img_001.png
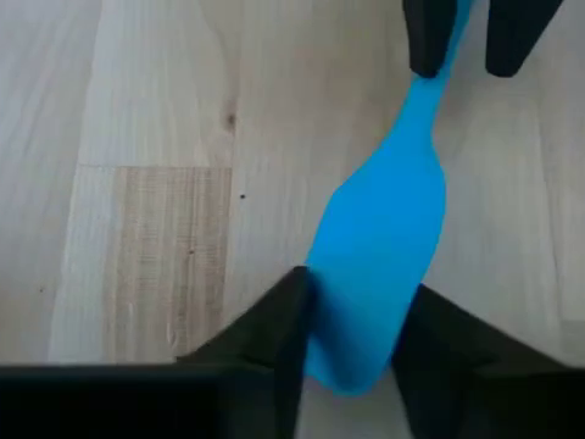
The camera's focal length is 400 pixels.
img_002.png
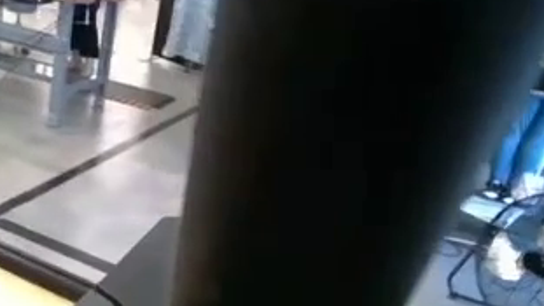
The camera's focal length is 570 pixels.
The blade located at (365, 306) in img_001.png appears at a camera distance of 8 centimeters.
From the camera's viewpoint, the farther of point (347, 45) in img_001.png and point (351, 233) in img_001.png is point (347, 45) in img_001.png.
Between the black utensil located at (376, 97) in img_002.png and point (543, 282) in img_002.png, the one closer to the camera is the black utensil located at (376, 97) in img_002.png.
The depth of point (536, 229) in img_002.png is 250 centimeters.
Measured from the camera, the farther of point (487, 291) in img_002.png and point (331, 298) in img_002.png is point (487, 291) in img_002.png.
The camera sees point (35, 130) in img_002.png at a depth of 314 centimeters.
